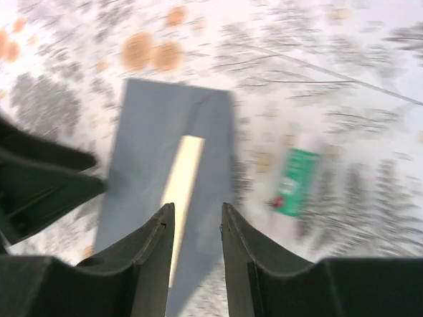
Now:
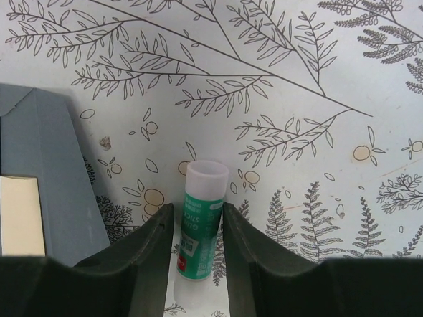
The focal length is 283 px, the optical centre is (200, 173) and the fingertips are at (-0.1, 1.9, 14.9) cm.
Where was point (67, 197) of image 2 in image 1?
[215, 152]
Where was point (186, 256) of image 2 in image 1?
[284, 195]
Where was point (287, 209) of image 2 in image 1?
[363, 179]
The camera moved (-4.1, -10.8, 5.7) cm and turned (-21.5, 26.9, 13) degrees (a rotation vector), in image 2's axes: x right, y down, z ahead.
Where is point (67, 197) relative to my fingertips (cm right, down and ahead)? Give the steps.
In image 1: (215, 152)
Lens distortion: small
Without the rotation = (215, 152) rotated by (21.5, -26.9, -13) degrees = (47, 41)
Disparity in y = 41 - 197 = -156 px
Pixels from centre = 41 - 173 = -132 px
Depth = (focal length × move down - pixels from centre × move ahead) / disparity = (283 × (-10.8) - (-132) × 5.7) / (-156) = (-3056.4 - (-752.4)) / (-156) = -2304 / (-156) = 14.8 cm
Right of the camera = (x - centre x) × depth / focal length = (67 - 200) × 14.8 / 283 = -7.0 cm
Down from the camera = (y - centre y) × depth / focal length = (197 - 173) × 14.8 / 283 = 1.3 cm
Offset = (right, down, depth) - fingertips = (-7.0, 1.3, 14.8) - (-0.1, 1.9, 14.9) = (-6.9, -0.6, -0.1) cm
Would the fingertips close on that exact spot? no
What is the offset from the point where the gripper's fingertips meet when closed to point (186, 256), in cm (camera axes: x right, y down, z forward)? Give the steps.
In image 1: (284, 195)
Lens distortion: small
Without the rotation = (284, 195) rotated by (21.5, -26.9, -13) degrees = (139, 81)
Disparity in y = 81 - 256 = -175 px
Pixels from centre = 81 - 173 = -92 px
Depth = (focal length × move down - pixels from centre × move ahead) / disparity = (283 × (-10.8) - (-92) × 5.7) / (-175) = (-3056.4 - (-524.4)) / (-175) = -2532 / (-175) = 14.5 cm
Right of the camera = (x - centre x) × depth / focal length = (186 - 200) × 14.5 / 283 = -0.7 cm
Down from the camera = (y - centre y) × depth / focal length = (256 - 173) × 14.5 / 283 = 4.3 cm
Offset = (right, down, depth) - fingertips = (-0.7, 4.3, 14.5) - (-0.1, 1.9, 14.9) = (-0.6, 2.4, -0.4) cm
Would the fingertips close on that exact spot? maybe
